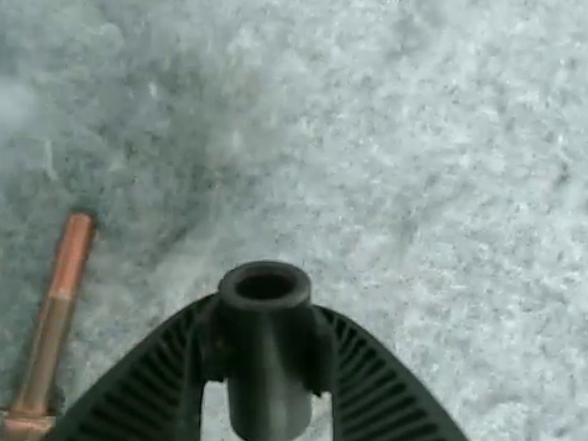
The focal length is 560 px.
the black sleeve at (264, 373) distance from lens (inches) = 4.5
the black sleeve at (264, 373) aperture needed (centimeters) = 2.4
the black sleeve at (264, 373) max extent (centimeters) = 4.0
